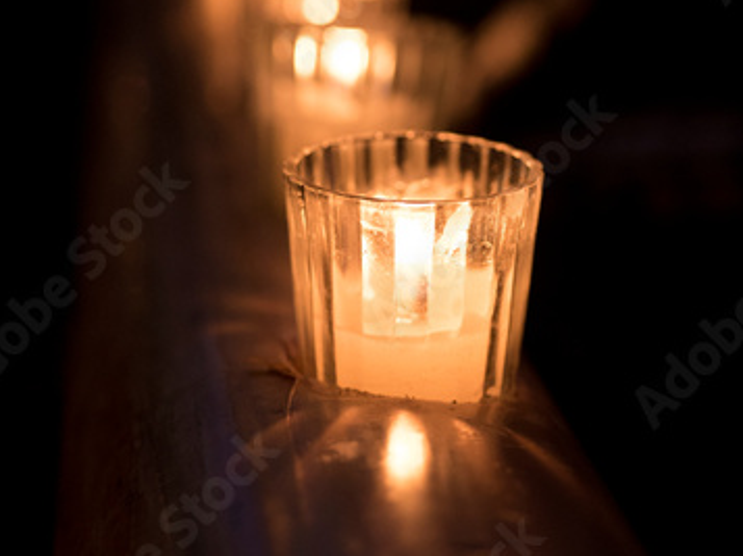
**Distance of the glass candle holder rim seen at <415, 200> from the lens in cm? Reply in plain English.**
Relative to the camera, the glass candle holder rim seen at <415, 200> sits at a depth of 36.7 cm.

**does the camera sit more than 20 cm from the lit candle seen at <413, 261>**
Yep.

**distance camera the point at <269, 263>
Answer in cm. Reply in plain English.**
Looking through the camera, the point at <269, 263> is about 44.4 cm away.

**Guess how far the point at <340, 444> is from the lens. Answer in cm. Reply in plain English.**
The point at <340, 444> lies at roughly 34.0 cm from the camera.

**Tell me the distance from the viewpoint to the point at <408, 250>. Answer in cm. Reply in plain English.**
The z-distance from the camera to the point at <408, 250> is 37.6 cm.

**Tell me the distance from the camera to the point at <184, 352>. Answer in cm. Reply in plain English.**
The point at <184, 352> is at a depth of 39.2 cm.

